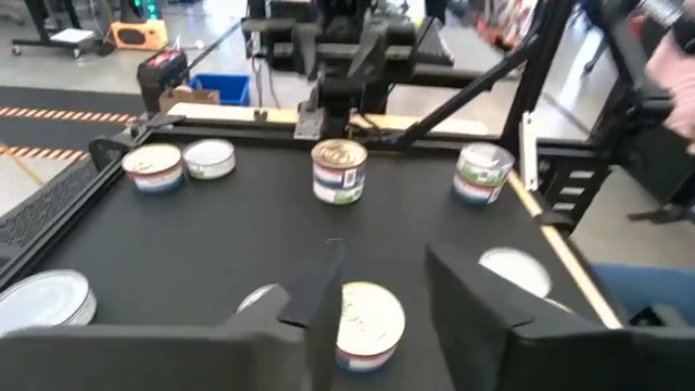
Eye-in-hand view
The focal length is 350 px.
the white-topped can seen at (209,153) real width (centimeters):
8
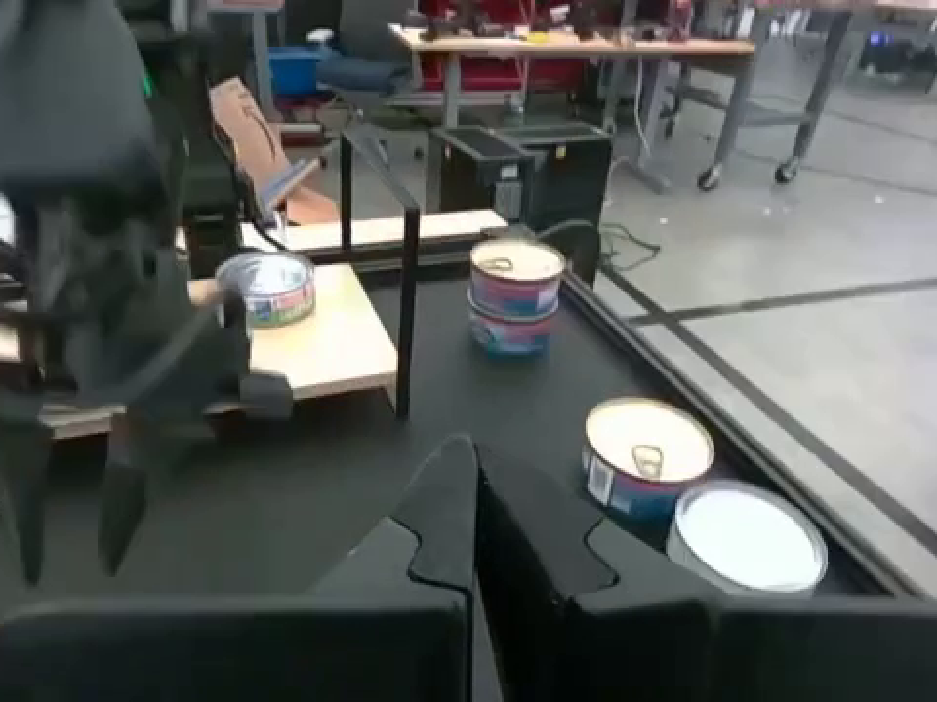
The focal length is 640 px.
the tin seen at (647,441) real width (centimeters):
8
